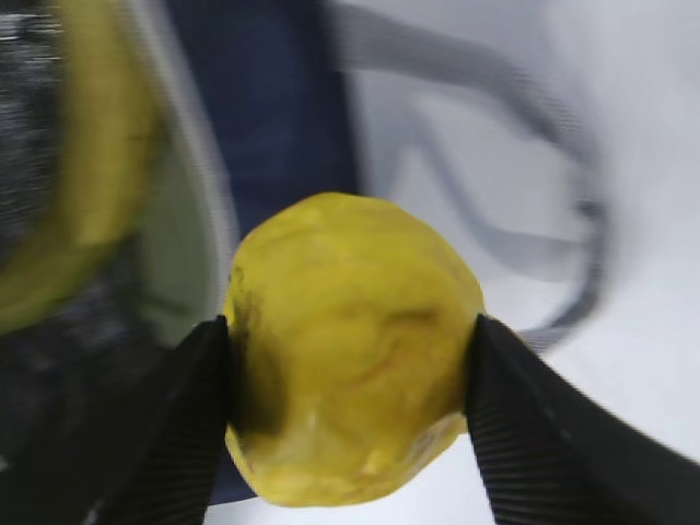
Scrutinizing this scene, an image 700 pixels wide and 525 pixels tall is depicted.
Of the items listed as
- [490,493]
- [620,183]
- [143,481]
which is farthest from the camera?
[620,183]

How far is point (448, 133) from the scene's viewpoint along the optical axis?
0.847 feet

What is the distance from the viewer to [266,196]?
0.850 ft

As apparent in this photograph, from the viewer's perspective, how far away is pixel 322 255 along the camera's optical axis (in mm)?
115

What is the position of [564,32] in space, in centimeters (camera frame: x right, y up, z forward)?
(8.9, 8.8, 22.6)

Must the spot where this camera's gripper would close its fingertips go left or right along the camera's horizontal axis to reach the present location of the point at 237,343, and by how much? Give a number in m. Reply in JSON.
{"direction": "left", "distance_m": 0.024}

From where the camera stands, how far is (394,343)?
0.352 ft

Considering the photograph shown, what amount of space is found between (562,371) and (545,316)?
2.8 centimetres

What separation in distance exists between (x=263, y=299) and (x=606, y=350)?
7.44 inches

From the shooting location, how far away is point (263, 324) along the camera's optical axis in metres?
0.113

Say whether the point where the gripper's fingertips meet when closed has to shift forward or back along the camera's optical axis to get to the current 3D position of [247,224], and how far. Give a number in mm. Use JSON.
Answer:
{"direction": "forward", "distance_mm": 140}

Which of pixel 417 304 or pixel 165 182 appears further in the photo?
pixel 165 182

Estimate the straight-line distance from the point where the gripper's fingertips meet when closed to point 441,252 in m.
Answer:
0.032

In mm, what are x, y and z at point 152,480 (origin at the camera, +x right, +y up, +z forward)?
(-27, -32, 73)

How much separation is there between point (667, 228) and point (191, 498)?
21.1 cm

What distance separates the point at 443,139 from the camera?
0.260 metres

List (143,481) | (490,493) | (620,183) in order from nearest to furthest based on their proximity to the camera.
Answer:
1. (143,481)
2. (490,493)
3. (620,183)

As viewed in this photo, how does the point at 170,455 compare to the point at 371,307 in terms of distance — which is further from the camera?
the point at 371,307

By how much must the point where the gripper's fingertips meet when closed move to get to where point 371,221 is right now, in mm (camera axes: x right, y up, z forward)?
(6, 30, 2)

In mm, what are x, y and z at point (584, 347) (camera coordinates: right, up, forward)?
(107, -48, 248)

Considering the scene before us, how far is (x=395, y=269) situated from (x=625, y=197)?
0.520 feet

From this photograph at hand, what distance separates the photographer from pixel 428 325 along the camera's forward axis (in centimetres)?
11.1

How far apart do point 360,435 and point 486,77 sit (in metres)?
0.189

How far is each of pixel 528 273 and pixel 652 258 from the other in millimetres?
51

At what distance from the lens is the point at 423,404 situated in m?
0.110

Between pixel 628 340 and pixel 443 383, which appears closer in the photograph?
pixel 443 383

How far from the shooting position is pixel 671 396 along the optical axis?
0.235m
